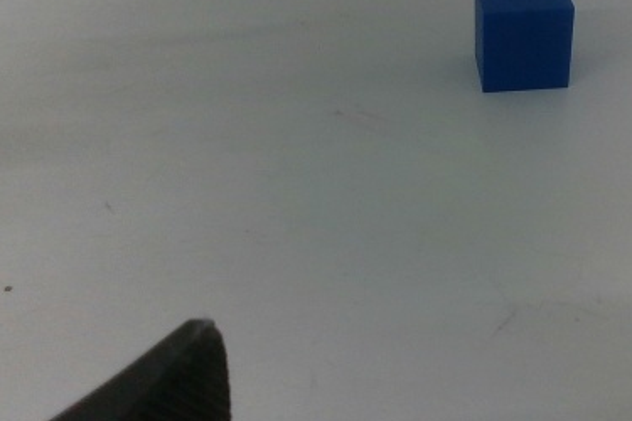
From this vantage point, how far off is the blue cube near (x=524, y=31)? 43 cm
does the gripper need to shift left to line up with the blue cube near (x=524, y=31)
(Y/N) N
